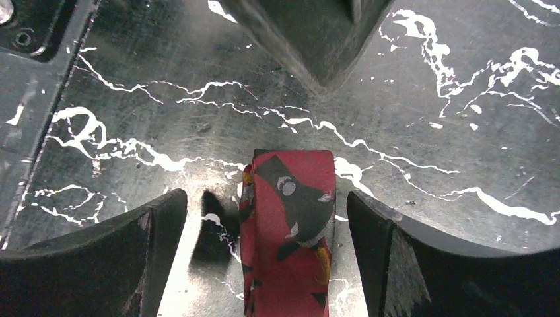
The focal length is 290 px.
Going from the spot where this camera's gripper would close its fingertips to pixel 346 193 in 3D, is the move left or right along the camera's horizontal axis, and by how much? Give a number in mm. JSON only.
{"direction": "right", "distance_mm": 48}

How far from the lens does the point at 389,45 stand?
18.4cm

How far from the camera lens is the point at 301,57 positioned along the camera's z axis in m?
0.08

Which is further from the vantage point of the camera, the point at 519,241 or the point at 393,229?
the point at 519,241

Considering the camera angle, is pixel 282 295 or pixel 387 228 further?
pixel 282 295

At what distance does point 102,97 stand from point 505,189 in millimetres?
258

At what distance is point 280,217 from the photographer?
127mm

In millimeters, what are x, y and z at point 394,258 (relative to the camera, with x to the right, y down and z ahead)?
(36, 31, 91)

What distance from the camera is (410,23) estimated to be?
0.18 meters

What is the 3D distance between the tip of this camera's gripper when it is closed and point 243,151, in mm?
39

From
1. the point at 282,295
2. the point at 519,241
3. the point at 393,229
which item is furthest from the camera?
the point at 519,241

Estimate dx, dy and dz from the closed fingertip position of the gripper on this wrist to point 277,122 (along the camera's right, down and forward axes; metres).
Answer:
(0.006, -0.042, 0.029)

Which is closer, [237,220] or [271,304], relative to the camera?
[271,304]

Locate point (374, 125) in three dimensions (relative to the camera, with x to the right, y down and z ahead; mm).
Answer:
(58, -23, 178)

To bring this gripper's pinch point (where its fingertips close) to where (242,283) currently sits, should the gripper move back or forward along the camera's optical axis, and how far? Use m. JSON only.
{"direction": "forward", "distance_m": 0.019}

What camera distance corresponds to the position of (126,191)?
0.571 ft

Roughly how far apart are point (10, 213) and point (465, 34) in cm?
30.9

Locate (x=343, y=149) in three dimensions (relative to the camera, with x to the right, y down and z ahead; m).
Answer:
(0.039, -0.007, 0.177)

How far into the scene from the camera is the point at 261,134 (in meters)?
0.18

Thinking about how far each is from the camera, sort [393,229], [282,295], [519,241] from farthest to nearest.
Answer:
[519,241] → [282,295] → [393,229]

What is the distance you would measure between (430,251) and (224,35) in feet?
0.56

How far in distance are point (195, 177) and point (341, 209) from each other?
9.1 cm

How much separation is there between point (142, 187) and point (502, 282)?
175mm

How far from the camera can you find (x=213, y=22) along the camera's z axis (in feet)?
0.61

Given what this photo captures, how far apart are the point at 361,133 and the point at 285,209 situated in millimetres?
79

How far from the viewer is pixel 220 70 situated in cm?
18.2

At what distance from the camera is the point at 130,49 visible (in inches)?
7.23
